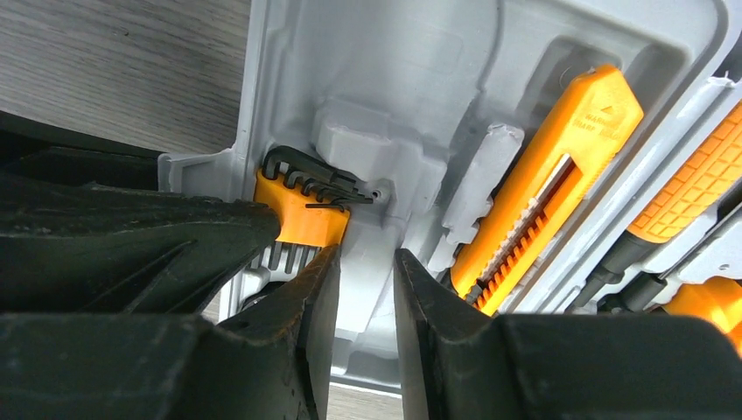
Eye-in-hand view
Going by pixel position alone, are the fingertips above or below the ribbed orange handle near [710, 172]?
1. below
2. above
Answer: 1
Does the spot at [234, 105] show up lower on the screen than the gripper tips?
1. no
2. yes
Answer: 1
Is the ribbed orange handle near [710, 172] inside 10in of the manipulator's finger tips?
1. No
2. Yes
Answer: 2
